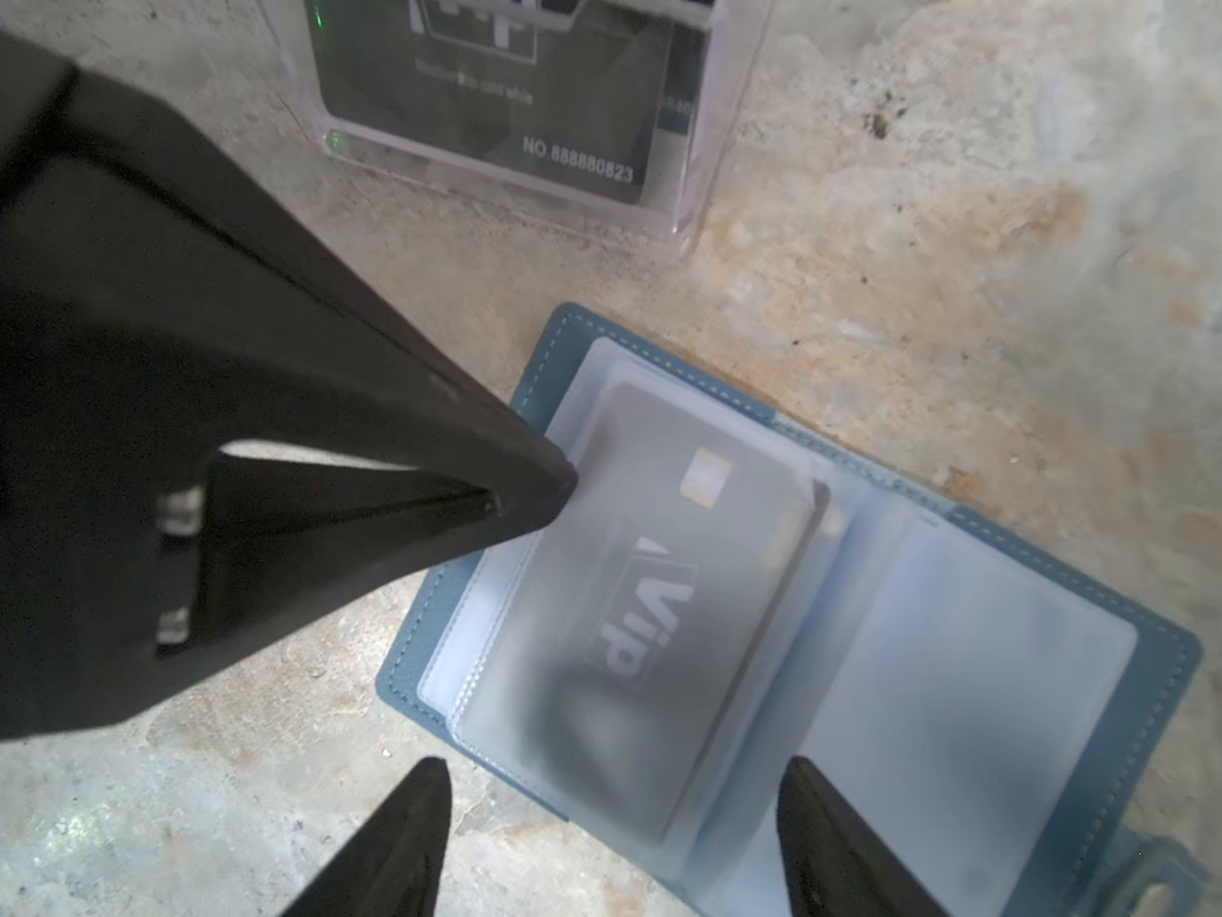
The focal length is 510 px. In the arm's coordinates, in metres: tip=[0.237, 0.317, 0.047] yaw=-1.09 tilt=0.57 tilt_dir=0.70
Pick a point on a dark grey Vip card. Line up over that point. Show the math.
Dark grey Vip card: at (660, 596)
Where the gripper would land: (612, 742)
Offset right in the image ≈ 0.010 m
Offset up in the image ≈ 0.031 m
Image right, in the arm's axes = (cos(yaw), sin(yaw)) = (cos(-1.09), sin(-1.09)) = (0.462, -0.887)
Image up, in the arm's axes = (-sin(yaw), cos(yaw)) = (0.887, 0.462)
Move = offset right × image right + offset up × image up = 0.010 × (0.462, -0.887) + 0.031 × (0.887, 0.462) = (0.032, 0.005) m
New position = tip + move = (0.237, 0.317) + (0.032, 0.005) = (0.269, 0.322) m
Length of the move = √(0.032² + 0.005²) = 0.032 m
Already lined up (within 0.02 m)? 0.032 ≥ 0.02, so no
